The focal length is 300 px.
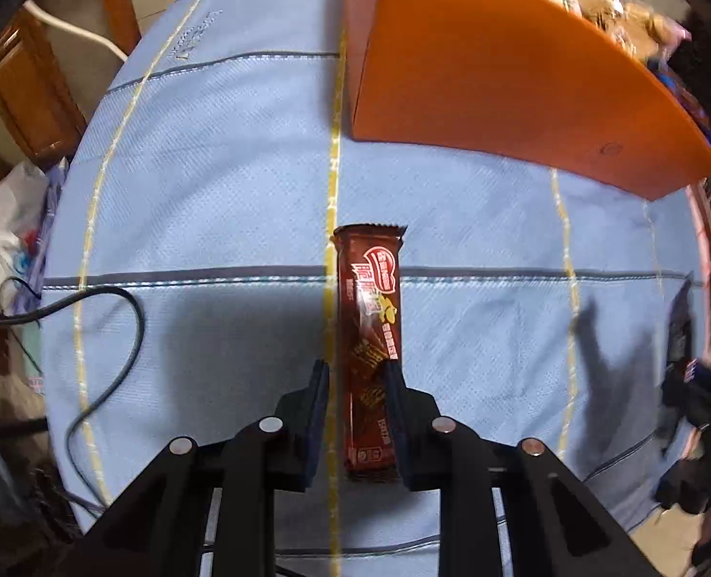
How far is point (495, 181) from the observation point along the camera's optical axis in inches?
6.31

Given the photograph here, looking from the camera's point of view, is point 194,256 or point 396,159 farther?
point 396,159

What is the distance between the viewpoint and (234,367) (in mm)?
129

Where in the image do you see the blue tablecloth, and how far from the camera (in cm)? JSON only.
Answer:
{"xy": [215, 196], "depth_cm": 13.9}

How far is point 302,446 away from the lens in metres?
0.072

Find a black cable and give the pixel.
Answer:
(140,325)

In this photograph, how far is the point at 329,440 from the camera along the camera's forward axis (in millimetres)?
129

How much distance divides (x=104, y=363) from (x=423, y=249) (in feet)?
0.619

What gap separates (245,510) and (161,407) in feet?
0.352

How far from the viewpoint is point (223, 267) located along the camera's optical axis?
13.4 centimetres

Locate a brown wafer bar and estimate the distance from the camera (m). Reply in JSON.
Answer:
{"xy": [371, 341], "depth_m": 0.127}

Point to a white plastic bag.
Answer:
(3, 230)

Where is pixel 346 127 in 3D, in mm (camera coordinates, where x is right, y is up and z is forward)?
(-5, 93, 154)

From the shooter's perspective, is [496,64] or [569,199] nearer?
[496,64]

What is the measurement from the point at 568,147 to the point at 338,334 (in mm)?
186

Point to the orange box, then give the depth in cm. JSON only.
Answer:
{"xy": [480, 76], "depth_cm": 9.7}

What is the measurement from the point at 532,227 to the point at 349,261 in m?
0.120

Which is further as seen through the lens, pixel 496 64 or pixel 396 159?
pixel 396 159

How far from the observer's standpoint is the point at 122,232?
0.425 ft

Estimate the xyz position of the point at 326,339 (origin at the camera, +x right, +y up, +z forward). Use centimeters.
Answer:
(-1.3, -2.3, 13.6)

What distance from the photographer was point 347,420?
123 mm

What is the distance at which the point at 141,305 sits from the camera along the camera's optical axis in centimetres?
12.6
